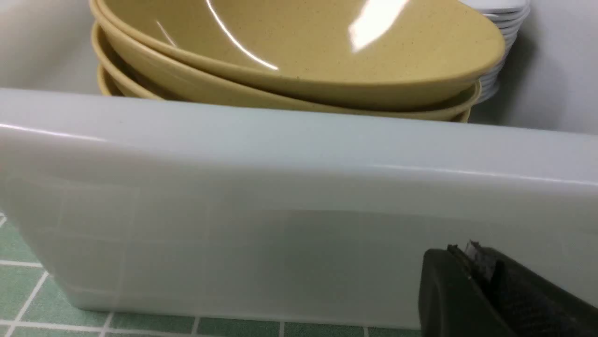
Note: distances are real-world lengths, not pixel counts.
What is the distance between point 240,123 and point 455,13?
0.675 ft

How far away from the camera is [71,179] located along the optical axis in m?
0.141

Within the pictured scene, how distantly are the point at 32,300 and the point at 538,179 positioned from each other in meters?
0.262

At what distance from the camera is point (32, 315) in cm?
23.5

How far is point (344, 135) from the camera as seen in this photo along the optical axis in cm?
13.9

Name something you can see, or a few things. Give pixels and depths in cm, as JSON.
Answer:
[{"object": "white box", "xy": [280, 186], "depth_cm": 13.5}]

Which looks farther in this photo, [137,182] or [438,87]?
[438,87]

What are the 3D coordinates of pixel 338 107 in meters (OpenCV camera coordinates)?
(0.016, -0.027, 0.173)

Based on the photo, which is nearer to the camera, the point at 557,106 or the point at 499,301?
the point at 499,301

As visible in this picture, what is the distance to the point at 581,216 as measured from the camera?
133 millimetres

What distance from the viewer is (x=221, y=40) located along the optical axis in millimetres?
310

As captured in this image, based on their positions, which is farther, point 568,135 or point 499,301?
point 568,135

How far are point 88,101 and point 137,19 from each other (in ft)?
0.425

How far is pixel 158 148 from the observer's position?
131 mm

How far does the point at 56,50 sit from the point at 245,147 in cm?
18.5

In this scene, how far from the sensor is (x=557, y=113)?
1.167ft

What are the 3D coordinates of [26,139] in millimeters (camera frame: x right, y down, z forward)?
(-85, -11, 131)

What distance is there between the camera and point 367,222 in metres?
0.152
